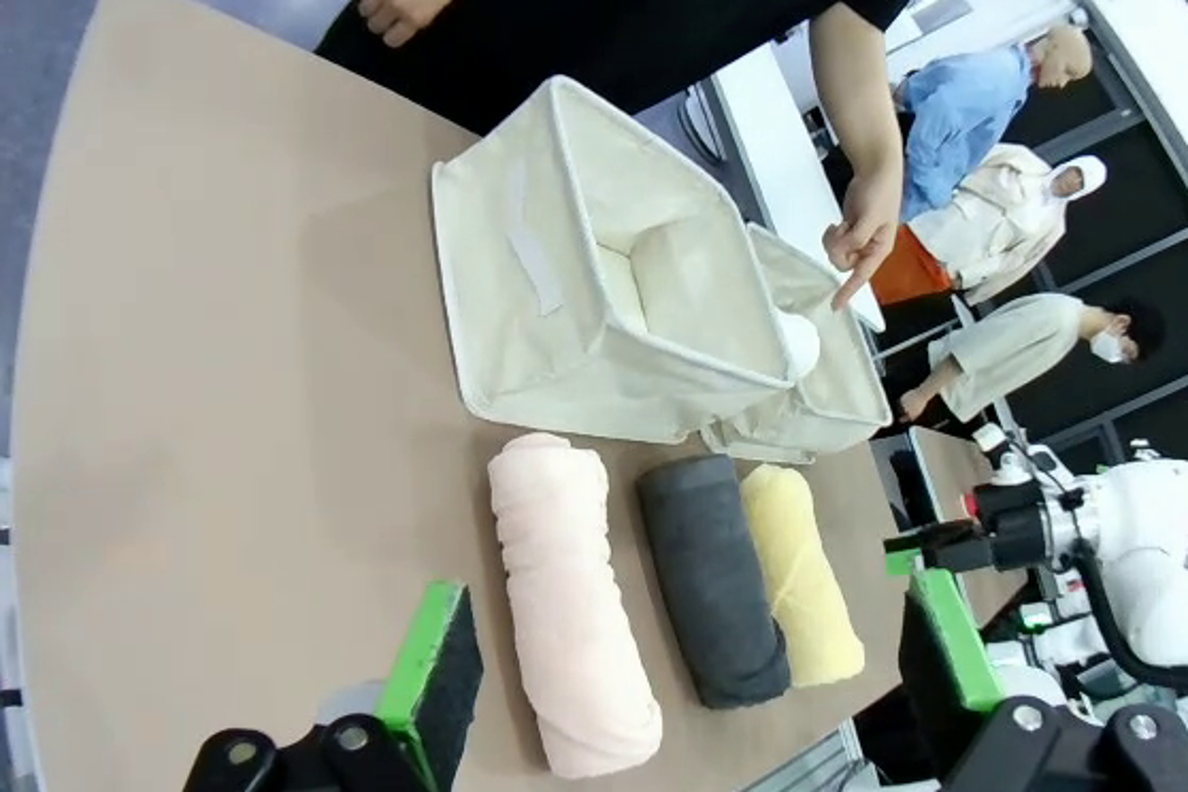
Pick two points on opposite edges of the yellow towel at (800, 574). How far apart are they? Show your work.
True size ≈ 21.8 cm
Edges: (769, 467), (833, 682)
Size in pixels = √((833 − 769)² + (682 − 467)²) = 224 px
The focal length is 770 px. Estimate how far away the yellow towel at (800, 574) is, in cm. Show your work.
Distance from the camera = focal length × true size ÷ size in pixels = 770 × 21.8 ÷ 224 = 74.9 cm
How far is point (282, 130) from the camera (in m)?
0.455
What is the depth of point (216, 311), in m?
0.369
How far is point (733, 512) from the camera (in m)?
0.614
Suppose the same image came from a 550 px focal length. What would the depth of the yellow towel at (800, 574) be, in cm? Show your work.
Distance from the camera = focal length × true size ÷ size in pixels = 550 × 21.8 ÷ 224 = 53.5 cm
